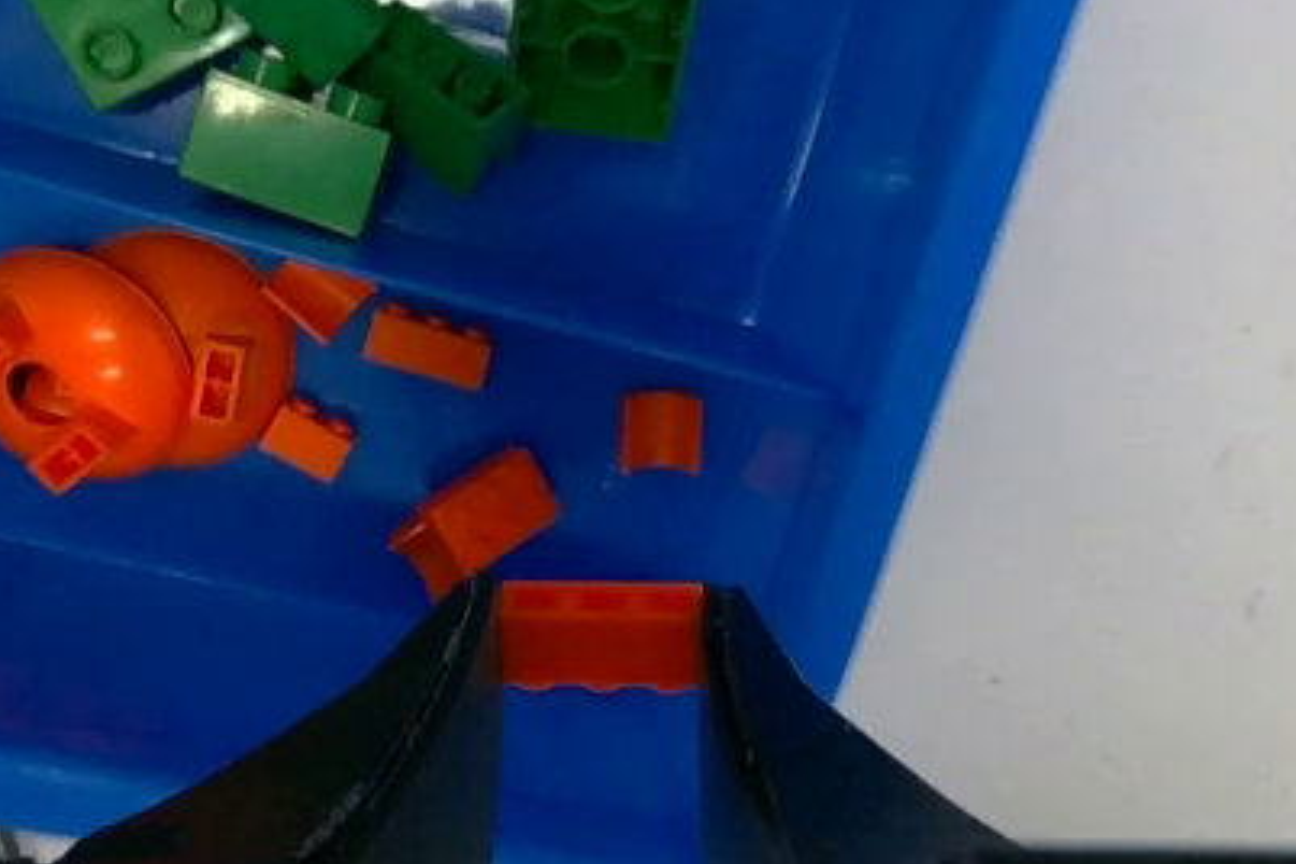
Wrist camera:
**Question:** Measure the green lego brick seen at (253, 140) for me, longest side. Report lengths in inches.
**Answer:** The actual length of the green lego brick seen at (253, 140) is close to 1.2 in.

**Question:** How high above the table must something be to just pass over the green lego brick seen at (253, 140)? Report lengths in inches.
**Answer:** The top of the green lego brick seen at (253, 140) is 1.5 in above the table.

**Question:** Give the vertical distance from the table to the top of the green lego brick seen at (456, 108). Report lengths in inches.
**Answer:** The top of the green lego brick seen at (456, 108) is 1.2 in above the table.

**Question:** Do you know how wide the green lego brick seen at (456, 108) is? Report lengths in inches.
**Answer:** Measured across, the green lego brick seen at (456, 108) comes to 1.1 in.

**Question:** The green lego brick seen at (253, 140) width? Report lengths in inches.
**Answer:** The width across the green lego brick seen at (253, 140) works out to 0.8 in.

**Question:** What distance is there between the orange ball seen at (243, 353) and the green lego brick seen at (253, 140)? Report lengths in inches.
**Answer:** Measured point to point, the orange ball seen at (243, 353) and the green lego brick seen at (253, 140) are 1.7 in apart.

